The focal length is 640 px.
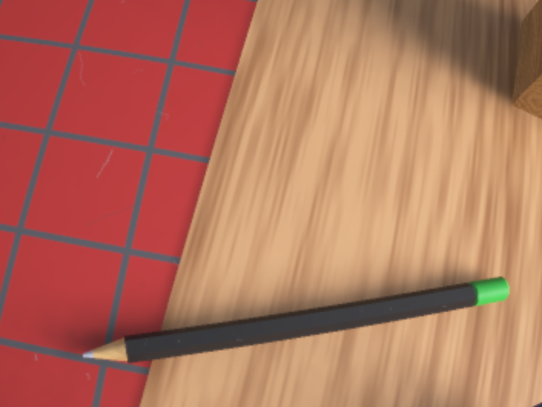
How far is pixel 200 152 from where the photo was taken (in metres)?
0.221

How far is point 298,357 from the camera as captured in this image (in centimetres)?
20.1

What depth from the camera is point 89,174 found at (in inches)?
8.34

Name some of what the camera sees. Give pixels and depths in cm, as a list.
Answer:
- pencil (301, 323): 19.6 cm

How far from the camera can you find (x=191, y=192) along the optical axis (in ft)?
0.706

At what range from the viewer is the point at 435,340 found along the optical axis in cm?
21.0

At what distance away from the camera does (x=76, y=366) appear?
188 mm

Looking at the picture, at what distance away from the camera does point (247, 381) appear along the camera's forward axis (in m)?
0.195
